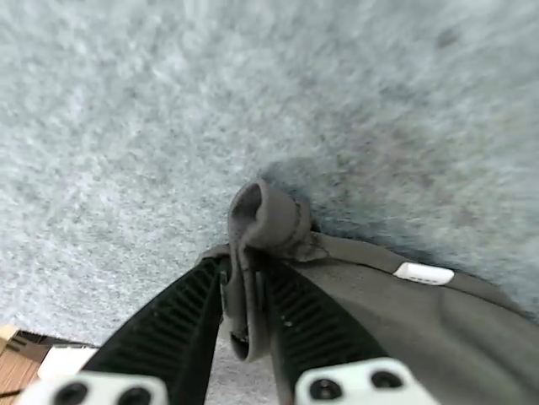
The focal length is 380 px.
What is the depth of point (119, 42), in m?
0.098
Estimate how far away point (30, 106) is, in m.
0.118
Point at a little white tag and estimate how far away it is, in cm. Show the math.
Location: (424, 273)
Opposite edges: (397, 270), (451, 278)
Span in pixels = √((451 - 397)² + (278 - 270)²) = 55 px
Actual span ≈ 1.9 cm
Distance = focal length × actual span / span in pixels = 380 × 1.9 / 55 = 13.1 cm
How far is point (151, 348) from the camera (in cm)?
8.7
